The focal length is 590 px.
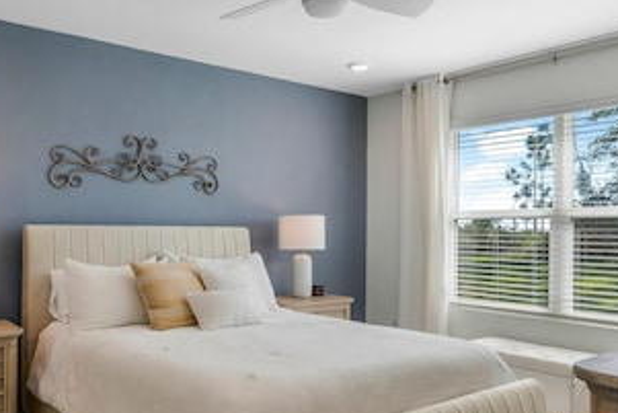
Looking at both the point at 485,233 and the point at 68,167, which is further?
the point at 485,233

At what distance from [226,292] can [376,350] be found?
1.08 metres

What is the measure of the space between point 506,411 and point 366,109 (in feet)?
12.4

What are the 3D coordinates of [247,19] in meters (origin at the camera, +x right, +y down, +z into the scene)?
(-0.39, -1.14, 3.67)

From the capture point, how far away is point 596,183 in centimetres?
427

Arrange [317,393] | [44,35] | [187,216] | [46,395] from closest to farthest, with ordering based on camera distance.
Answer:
[317,393]
[46,395]
[44,35]
[187,216]

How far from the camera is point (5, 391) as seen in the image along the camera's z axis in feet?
9.93

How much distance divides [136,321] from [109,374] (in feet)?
2.65

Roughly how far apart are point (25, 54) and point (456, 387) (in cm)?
323

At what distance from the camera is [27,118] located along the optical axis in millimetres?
3692

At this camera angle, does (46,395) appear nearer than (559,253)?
Yes

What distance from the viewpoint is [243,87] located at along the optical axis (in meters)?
4.86

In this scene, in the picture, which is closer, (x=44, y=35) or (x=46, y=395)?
(x=46, y=395)

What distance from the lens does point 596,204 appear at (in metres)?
4.26

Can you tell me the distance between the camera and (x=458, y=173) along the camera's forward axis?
16.8ft

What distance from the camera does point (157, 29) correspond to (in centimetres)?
381

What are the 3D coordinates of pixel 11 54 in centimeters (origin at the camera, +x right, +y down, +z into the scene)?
(-189, -95, 365)

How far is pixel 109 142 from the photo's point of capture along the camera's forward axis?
4.06 metres

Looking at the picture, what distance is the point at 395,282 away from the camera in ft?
18.1

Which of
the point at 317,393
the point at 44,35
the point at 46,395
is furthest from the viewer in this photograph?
the point at 44,35

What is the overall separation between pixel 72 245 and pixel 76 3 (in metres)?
1.46

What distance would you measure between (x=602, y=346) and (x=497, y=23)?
7.50 ft

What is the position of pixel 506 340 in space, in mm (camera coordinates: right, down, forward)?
(1509, 1043, 4598)
